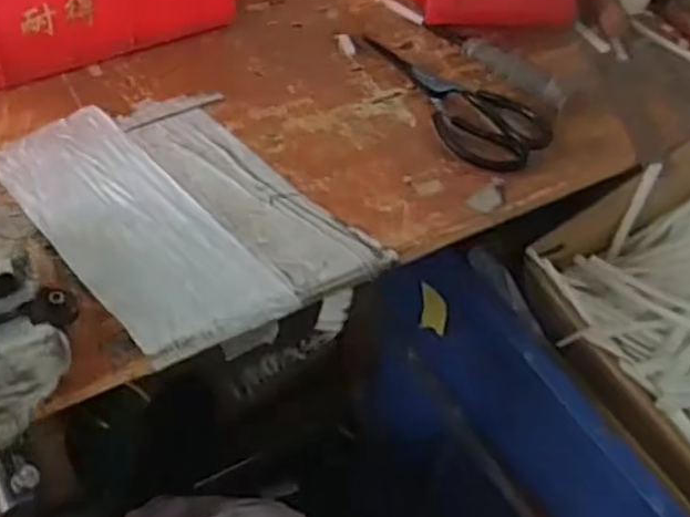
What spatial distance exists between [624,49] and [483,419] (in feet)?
1.362

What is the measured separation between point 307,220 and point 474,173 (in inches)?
6.36

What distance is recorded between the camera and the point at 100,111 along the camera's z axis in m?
0.717

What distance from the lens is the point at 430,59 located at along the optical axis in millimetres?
821

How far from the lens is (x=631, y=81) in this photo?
0.817 metres

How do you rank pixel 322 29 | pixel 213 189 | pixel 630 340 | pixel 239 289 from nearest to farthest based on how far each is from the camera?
pixel 239 289
pixel 213 189
pixel 630 340
pixel 322 29

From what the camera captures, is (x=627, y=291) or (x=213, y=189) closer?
(x=213, y=189)

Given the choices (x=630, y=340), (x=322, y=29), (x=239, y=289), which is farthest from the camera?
(x=322, y=29)

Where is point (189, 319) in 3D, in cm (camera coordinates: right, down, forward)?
(-11.8, 4.5, 57.6)

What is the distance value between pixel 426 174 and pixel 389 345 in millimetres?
312

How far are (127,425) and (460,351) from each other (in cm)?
78.5

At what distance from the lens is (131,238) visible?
622mm

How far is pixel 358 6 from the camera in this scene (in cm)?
88.5

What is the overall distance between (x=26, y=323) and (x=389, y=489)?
0.835 meters

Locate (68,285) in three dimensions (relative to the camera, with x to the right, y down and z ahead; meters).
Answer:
(-0.219, 0.021, 0.587)

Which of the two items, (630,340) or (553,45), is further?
(553,45)

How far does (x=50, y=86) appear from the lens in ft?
2.425

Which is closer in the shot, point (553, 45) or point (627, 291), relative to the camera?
point (627, 291)

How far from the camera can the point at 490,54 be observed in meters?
0.797

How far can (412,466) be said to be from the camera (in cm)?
105.3

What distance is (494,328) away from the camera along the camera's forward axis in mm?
731

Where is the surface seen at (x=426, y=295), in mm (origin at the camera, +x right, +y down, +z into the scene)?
(84, 36, 845)

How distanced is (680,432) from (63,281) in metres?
0.498
